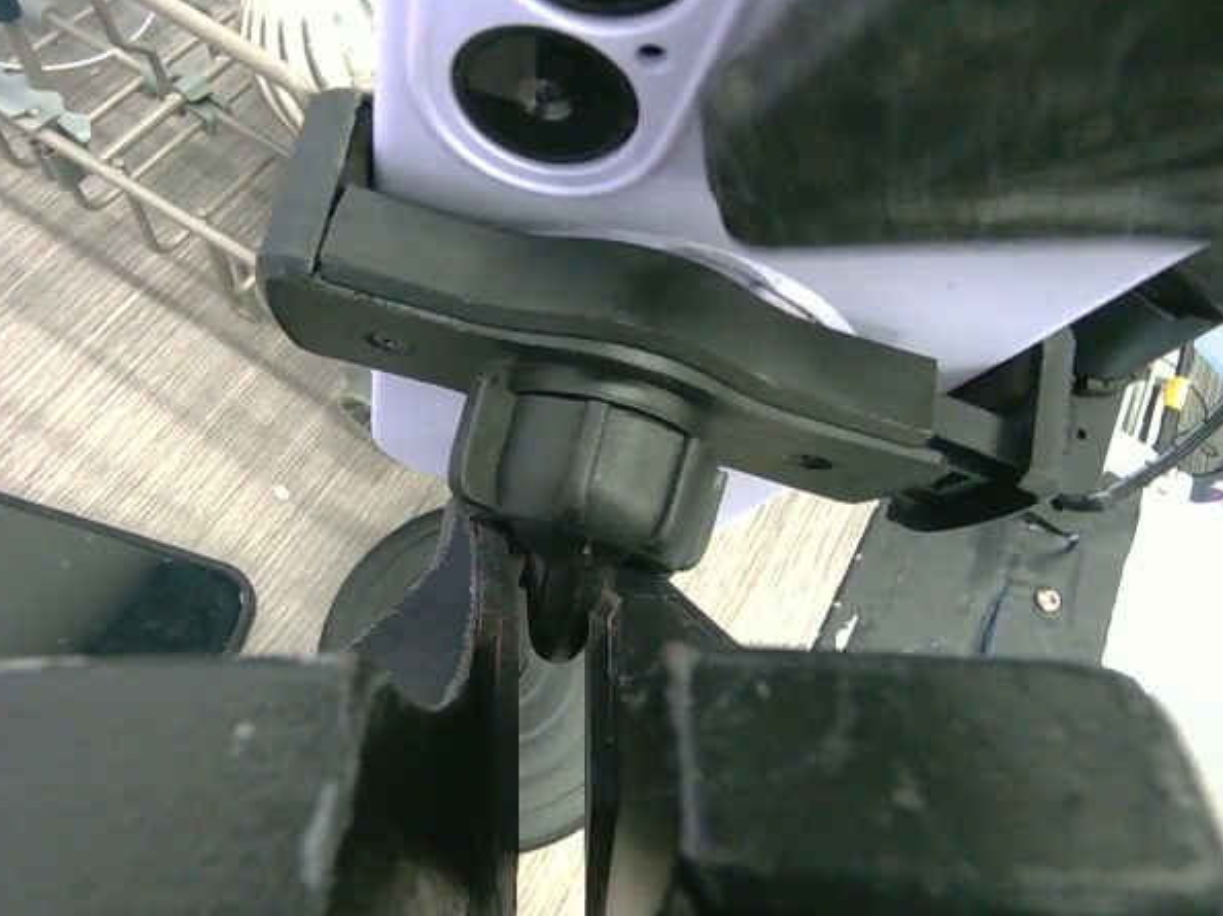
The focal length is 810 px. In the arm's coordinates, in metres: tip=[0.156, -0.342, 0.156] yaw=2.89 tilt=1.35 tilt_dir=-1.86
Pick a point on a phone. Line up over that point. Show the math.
Phone: pixel (17, 577)
Where the gripper would land: (552, 525)
Gap right in the picture ≈ -0.142 m
Gap up in the picture ≈ 0.018 m, ignoring height (the point only appears below the landing spot because of the viewpoint)
Picture right, in the arm's axes = (cos(yaw), sin(yaw)) = (cos(2.89), sin(2.89)) = (-0.969, 0.249)
Picture up, in the arm's axes = (-sin(yaw), cos(yaw)) = (-0.249, -0.969)
Move = gap right * picture right + gap up * picture up = -0.142 * (-0.969, 0.249) + 0.018 * (-0.249, -0.969) = (0.133, -0.053) m
Target = tip + move = (0.156, -0.342) + (0.133, -0.053) = (0.289, -0.395) m
Length of the move = sqrt(0.133^2 + (-0.053)^2) = 0.143 m
Lined up before moving (within 0.02 m)? 0.143 >= 0.02, so no
